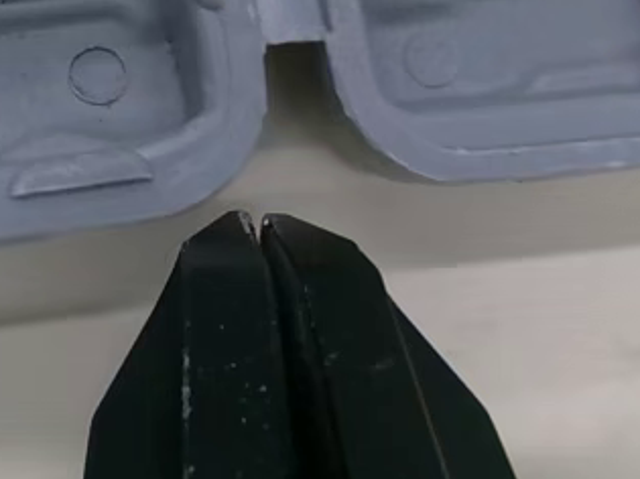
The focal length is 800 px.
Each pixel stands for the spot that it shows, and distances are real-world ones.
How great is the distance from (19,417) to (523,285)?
0.07 meters

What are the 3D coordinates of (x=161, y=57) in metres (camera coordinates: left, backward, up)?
(0.022, -0.105, 0.025)

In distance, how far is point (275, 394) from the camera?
0.214 ft

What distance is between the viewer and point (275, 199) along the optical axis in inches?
4.31

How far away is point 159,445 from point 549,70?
79 millimetres

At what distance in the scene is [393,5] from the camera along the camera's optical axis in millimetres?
107

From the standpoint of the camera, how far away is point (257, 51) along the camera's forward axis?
0.309 ft

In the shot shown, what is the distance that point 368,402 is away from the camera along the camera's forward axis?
6.6cm

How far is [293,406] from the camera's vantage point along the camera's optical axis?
0.234 ft

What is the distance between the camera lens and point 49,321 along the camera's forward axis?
0.10 m

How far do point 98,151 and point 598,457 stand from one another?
81 millimetres

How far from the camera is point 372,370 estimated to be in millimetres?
69

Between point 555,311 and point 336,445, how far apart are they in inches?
2.54

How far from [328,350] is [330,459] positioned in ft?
0.03

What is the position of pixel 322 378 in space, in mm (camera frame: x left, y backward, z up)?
(0, -68, -12)

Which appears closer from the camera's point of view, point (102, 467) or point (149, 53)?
point (102, 467)

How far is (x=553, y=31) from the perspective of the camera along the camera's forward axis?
115 millimetres

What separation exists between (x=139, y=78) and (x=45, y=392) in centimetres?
4.4

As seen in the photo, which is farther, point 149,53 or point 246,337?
point 149,53

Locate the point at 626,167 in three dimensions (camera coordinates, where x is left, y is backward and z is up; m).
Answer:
(-0.037, -0.102, 0.009)

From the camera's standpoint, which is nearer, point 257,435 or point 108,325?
point 257,435
